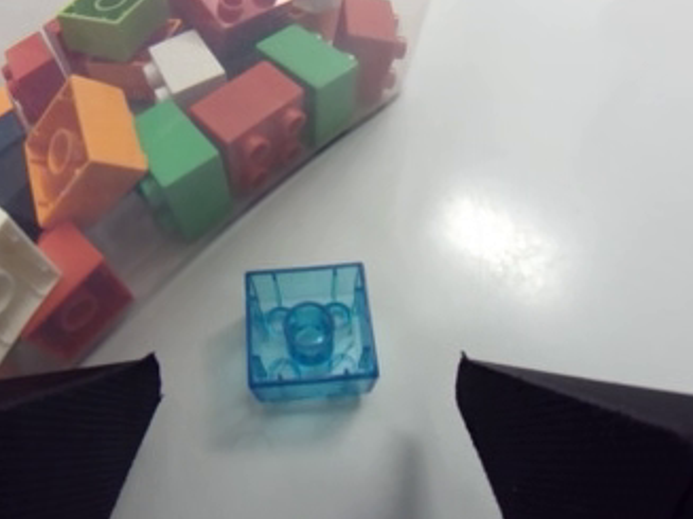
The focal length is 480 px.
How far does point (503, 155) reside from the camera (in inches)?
7.03

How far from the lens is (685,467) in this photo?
39 mm

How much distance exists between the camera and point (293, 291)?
0.128 m

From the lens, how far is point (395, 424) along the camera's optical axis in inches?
5.10

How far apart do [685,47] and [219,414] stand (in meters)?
0.341

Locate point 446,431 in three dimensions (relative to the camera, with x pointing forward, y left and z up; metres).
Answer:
(0.129, -0.029, -0.049)

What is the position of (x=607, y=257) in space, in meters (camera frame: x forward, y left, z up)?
(0.159, -0.096, 0.000)

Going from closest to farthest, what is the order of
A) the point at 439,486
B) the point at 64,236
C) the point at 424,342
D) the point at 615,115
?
the point at 64,236, the point at 439,486, the point at 424,342, the point at 615,115

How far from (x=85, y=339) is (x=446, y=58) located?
0.189 meters

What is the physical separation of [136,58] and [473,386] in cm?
9.9

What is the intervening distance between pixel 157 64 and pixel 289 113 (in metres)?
0.057

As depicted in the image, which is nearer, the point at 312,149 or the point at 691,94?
the point at 312,149

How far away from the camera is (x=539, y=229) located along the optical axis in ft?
0.535

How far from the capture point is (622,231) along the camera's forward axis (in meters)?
0.165

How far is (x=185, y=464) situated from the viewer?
0.121 m

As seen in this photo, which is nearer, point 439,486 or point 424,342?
point 439,486

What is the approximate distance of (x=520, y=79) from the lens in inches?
7.97

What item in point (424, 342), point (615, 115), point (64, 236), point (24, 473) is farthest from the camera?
point (615, 115)

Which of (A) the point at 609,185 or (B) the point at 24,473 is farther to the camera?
(A) the point at 609,185

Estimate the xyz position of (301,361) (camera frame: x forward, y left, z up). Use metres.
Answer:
(0.119, 0.011, -0.026)

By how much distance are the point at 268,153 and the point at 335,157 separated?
0.116 ft

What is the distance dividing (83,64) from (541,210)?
0.153 metres

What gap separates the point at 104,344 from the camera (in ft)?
0.442
